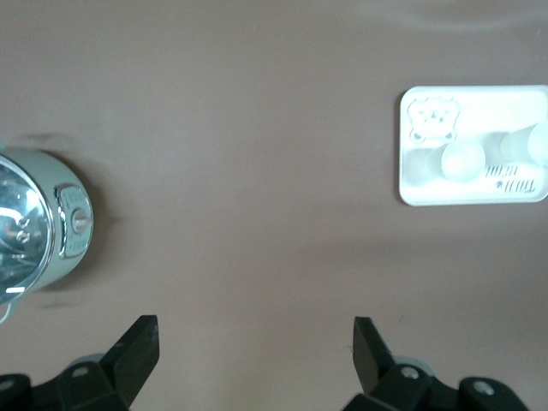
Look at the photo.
how far away is the spot at pixel (257,276) from the spot at pixel (128,313)
I need it in centimeters. Reply in plain English.
Somewhere around 25.9 cm.
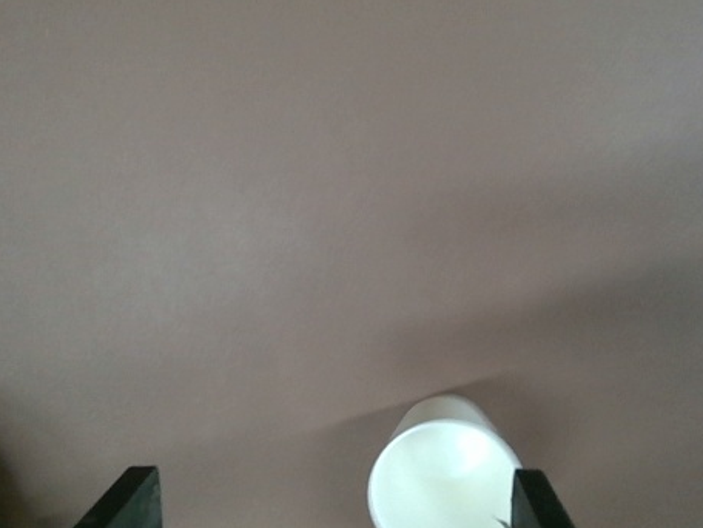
how far away is the spot at pixel (420,81) from the spot at pixel (253,11)
I need it in centimeters. Reply in plain English.
Somewhere around 11.1 cm.
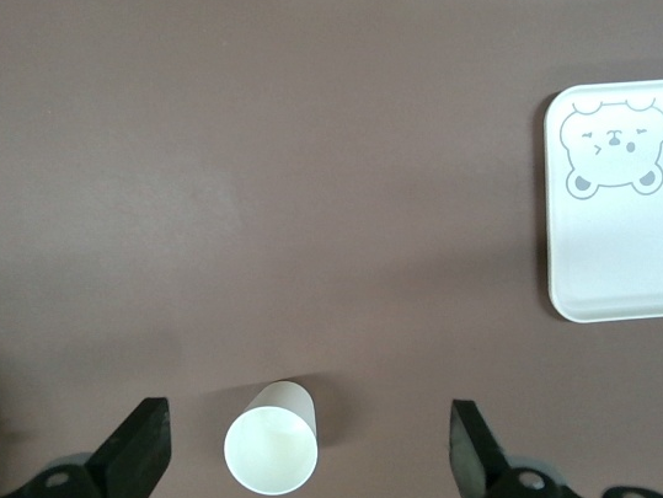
how far away is the spot at pixel (294,16) from the spot at pixel (311,352)
I need it in centimeters. Reply in plain English.
Somewhere around 31.6 cm.
